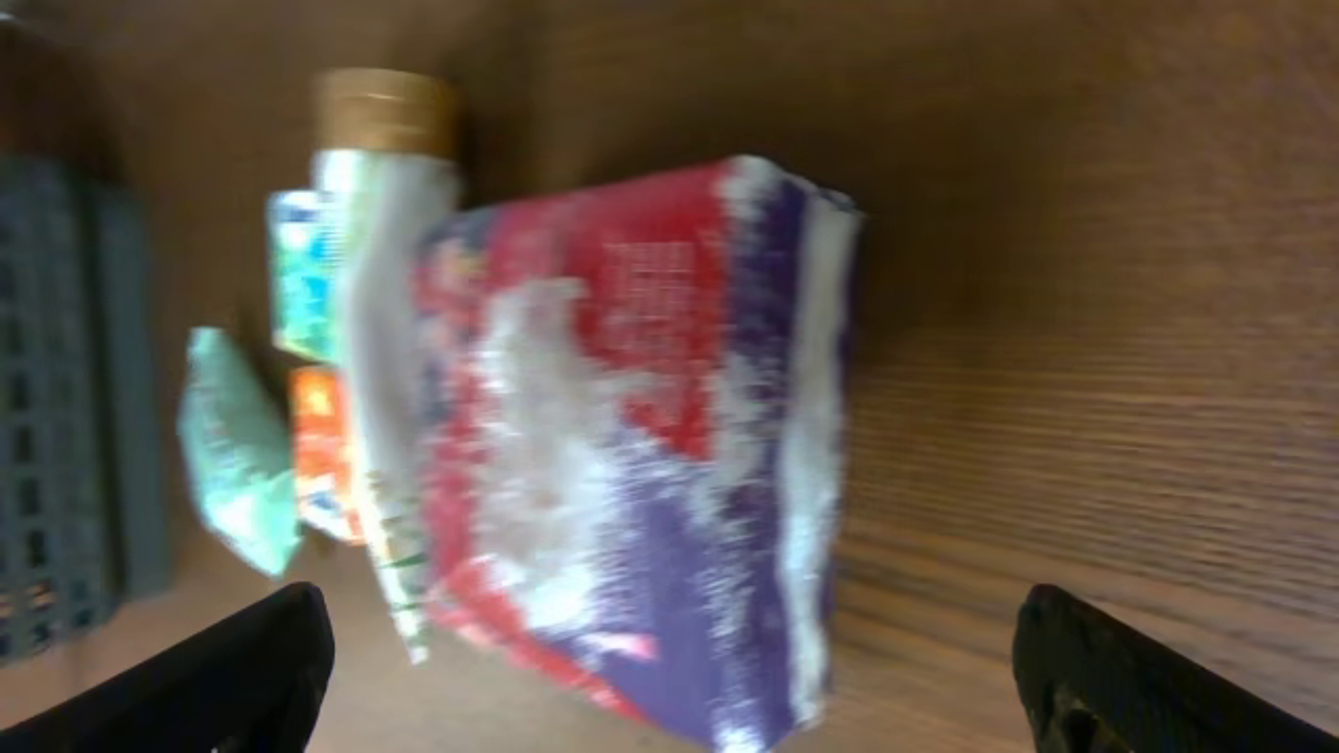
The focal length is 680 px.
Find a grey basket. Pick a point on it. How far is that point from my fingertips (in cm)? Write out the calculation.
Where the fingertips would meet: at (661, 623), depth ~ 9.5 cm
Grey basket: at (86, 555), depth ~ 48.3 cm
Forward = object depth - fingertip depth = 48.3 - 9.5 = 38.8 cm
Right of the fingertips ~ -41.4 cm
Down from the fingertips ~ 9.5 cm
Straight-line distance = sqrt(forward**2 + right**2 + down**2) = sqrt(38.8**2 + (-41.4)**2 + 9.5**2) = 57.5 cm
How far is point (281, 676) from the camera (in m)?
0.08
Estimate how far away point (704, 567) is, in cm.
14.3
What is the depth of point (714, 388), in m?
0.14
